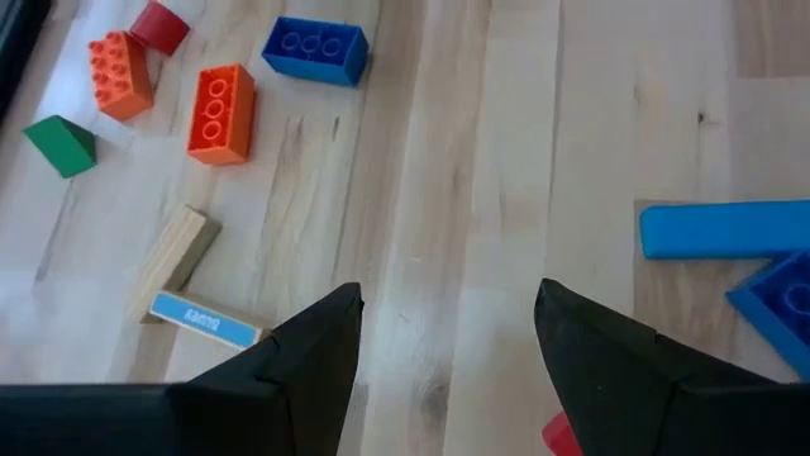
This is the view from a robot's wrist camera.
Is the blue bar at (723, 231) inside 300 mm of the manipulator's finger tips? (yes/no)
Yes
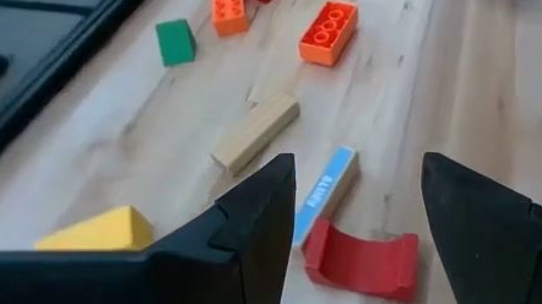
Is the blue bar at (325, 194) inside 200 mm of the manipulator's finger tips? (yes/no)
Yes
